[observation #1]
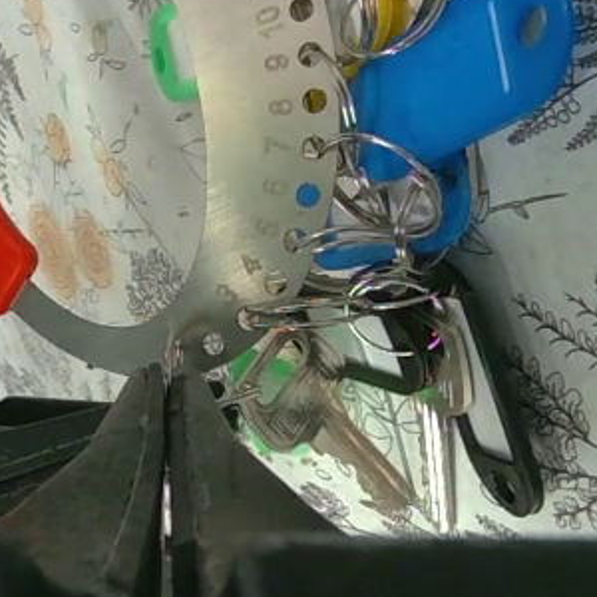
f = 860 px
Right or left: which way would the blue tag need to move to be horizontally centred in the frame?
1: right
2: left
2
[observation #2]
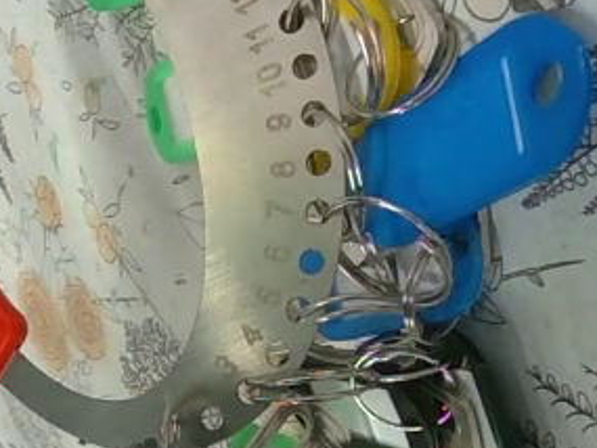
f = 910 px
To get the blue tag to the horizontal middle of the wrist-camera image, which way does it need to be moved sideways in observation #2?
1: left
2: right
1
